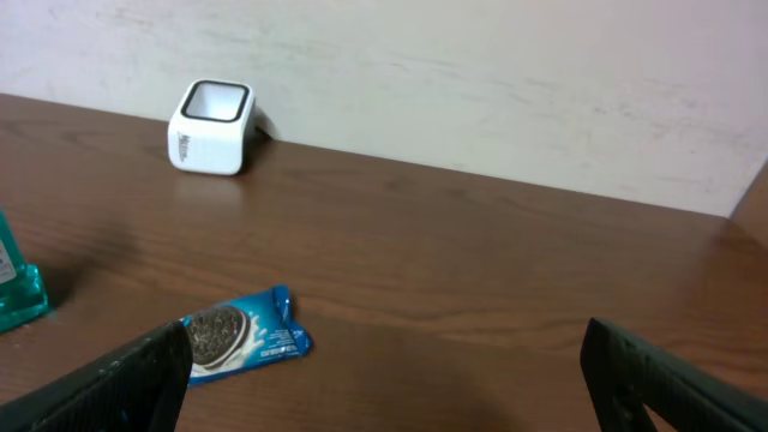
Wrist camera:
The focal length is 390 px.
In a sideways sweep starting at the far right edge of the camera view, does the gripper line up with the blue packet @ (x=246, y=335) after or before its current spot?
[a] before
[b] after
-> [b] after
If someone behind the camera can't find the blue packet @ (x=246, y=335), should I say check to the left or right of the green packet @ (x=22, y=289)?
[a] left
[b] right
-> [b] right
